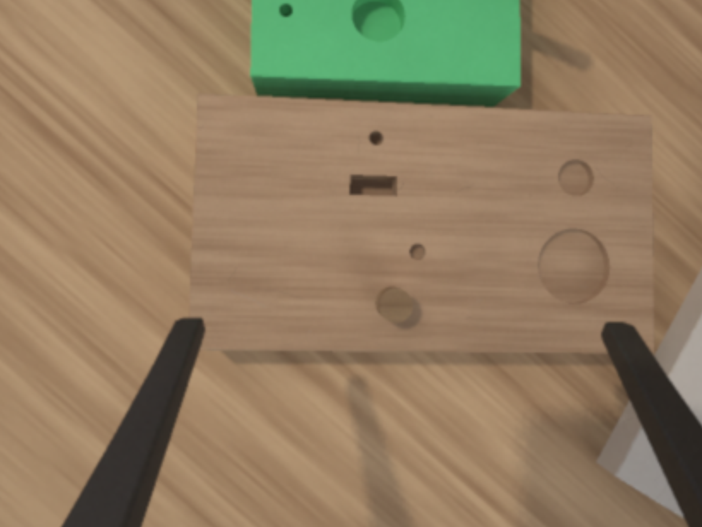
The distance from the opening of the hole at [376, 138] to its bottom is 0.6 centimeters.
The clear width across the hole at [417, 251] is 0.5 centimeters.
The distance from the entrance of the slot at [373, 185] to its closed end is 1.1 centimeters.
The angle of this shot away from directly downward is 5°.
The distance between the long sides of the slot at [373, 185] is 0.7 centimeters.
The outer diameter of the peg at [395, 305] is 1.1 centimeters.
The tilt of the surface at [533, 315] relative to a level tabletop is 0°.
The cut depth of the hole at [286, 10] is 0.8 centimeters.
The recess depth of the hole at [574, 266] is 0.4 centimeters.
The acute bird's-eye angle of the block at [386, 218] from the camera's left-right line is 1°.
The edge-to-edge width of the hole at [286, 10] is 0.5 centimeters.
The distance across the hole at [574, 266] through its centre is 2.6 centimeters.
